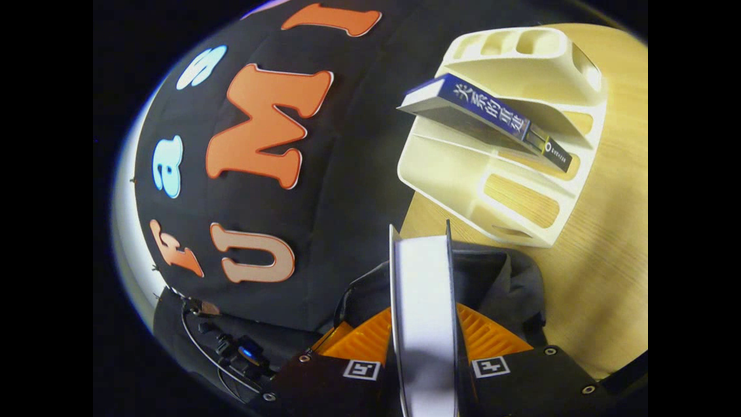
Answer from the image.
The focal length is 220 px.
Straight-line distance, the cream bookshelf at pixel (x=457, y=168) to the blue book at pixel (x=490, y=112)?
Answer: 21.2 cm.
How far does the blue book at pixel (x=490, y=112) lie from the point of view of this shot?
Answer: 17.0 cm.
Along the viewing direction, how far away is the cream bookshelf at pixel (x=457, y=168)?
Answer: 37.4 cm.
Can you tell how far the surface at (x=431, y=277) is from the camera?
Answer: 10.3 cm.
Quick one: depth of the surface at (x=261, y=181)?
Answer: 52.9 cm.
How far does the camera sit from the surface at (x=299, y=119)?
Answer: 48.5 cm.
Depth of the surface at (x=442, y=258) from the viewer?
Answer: 10.5 cm.
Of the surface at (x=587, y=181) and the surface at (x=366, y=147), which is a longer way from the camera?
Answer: The surface at (x=366, y=147).
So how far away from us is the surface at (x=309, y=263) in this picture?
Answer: 67.2 cm.
